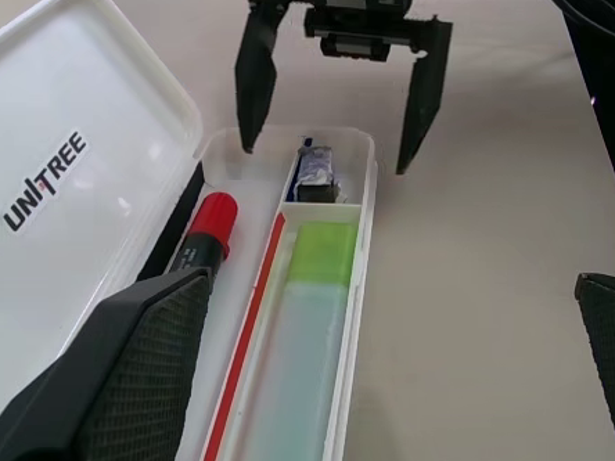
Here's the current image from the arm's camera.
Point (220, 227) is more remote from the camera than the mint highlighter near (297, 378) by six centimetres.
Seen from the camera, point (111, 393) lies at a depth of six centimetres.
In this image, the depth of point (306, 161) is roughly twenty-nine centimetres.
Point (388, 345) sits twenty-one centimetres from the camera.
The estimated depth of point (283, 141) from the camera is thirty centimetres.
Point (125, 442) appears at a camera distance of seven centimetres.
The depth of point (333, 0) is twenty-seven centimetres.
